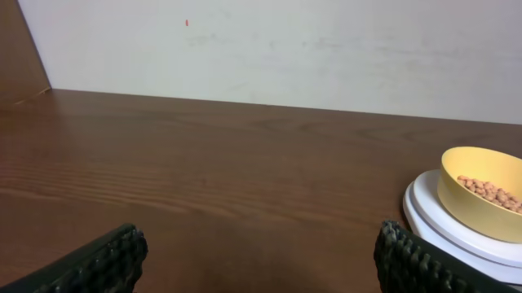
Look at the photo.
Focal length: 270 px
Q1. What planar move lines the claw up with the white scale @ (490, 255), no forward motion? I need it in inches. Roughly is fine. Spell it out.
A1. Right: nine inches; down: five inches

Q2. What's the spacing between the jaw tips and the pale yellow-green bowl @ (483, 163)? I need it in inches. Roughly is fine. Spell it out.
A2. Fourteen inches

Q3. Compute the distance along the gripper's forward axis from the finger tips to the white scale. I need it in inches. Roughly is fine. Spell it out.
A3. Five inches

